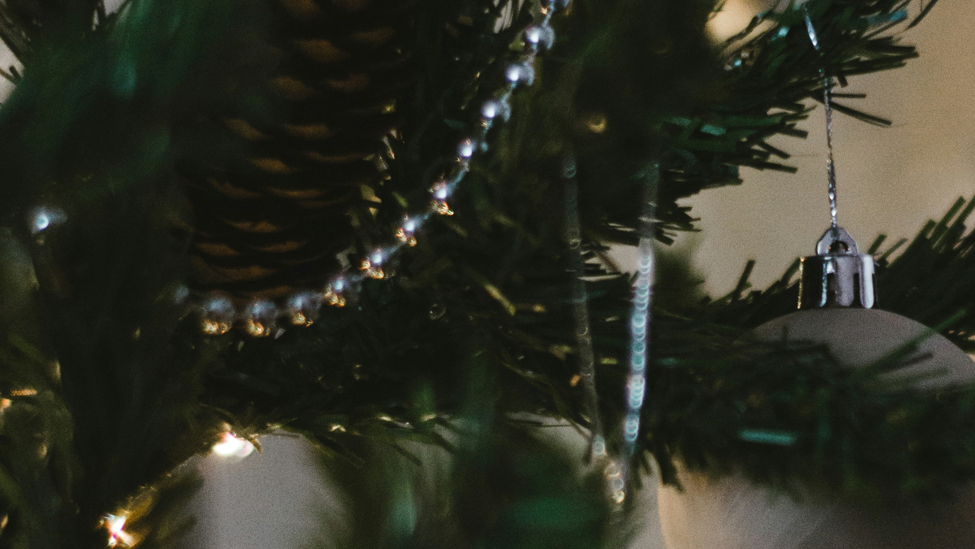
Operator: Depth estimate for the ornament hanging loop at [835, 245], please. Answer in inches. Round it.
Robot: 14 inches.
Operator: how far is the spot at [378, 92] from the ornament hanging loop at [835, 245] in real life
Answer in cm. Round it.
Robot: 9 centimeters.
